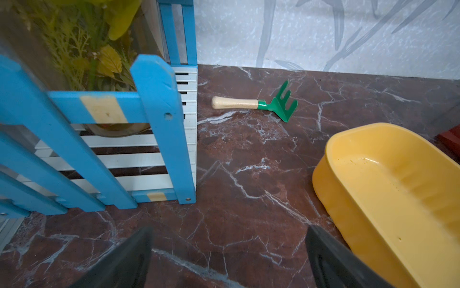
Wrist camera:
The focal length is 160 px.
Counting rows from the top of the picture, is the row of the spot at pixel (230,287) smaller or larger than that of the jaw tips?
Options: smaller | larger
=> larger
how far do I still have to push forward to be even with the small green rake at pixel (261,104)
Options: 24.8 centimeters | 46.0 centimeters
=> 24.8 centimeters
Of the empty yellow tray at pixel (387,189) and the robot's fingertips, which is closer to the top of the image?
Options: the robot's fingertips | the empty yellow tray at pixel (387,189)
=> the empty yellow tray at pixel (387,189)
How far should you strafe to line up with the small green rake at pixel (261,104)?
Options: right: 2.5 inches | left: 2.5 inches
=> right: 2.5 inches
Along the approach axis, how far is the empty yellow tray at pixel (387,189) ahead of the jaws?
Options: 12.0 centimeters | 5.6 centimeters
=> 12.0 centimeters
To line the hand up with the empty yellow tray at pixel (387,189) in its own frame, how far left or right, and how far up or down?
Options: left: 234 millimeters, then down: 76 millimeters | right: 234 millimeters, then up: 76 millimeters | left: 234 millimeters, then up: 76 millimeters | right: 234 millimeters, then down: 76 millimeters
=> right: 234 millimeters, then down: 76 millimeters
